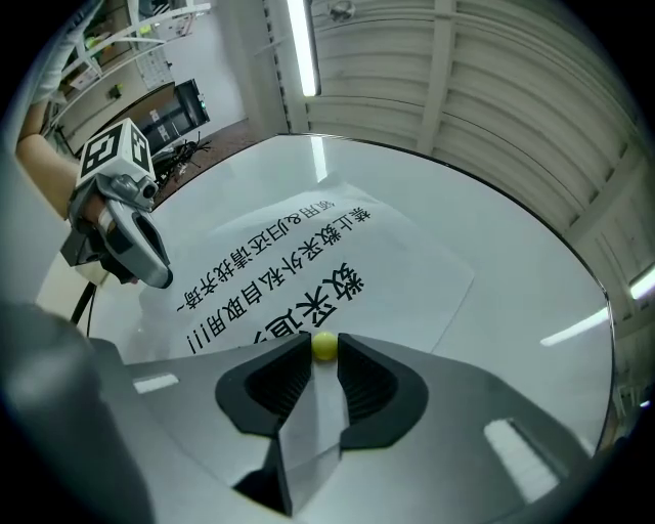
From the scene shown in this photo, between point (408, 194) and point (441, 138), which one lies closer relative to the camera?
point (408, 194)

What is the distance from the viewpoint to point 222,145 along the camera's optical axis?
2.343 metres

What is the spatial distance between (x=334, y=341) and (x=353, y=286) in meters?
0.046

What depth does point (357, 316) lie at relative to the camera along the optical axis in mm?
111

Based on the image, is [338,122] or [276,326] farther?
[338,122]

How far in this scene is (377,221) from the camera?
16.4cm

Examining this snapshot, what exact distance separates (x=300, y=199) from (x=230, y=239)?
0.101 metres

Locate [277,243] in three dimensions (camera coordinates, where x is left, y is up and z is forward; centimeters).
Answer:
(5.0, 1.7, 15.1)

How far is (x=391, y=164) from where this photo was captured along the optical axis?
0.253 m

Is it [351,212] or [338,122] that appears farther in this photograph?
[338,122]

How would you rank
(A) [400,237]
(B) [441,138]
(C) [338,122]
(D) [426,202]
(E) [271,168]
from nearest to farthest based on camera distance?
(A) [400,237], (D) [426,202], (E) [271,168], (B) [441,138], (C) [338,122]

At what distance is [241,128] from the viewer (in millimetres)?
2988

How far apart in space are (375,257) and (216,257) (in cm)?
16.9

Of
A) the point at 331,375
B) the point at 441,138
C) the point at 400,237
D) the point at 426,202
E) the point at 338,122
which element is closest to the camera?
the point at 331,375

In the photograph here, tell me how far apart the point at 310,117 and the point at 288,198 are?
2220 millimetres

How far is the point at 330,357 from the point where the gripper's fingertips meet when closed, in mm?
22

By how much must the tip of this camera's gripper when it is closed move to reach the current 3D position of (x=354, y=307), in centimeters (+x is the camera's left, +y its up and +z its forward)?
(-2.8, 1.6, 0.8)

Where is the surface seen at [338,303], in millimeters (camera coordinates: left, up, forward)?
(-8, -34, 116)

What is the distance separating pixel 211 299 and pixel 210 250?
7.0cm

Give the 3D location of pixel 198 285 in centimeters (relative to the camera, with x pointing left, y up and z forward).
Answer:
(13.6, -2.7, 13.4)

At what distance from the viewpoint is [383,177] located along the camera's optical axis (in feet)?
0.732

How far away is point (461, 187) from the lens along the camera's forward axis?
20.3 cm

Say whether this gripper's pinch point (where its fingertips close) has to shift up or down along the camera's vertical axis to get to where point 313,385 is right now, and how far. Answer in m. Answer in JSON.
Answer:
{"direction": "down", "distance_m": 0.031}

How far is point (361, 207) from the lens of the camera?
0.175 m

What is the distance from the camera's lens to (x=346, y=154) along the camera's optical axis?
291mm

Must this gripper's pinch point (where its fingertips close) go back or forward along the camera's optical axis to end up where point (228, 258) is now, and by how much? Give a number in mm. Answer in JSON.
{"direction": "forward", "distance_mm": 41}
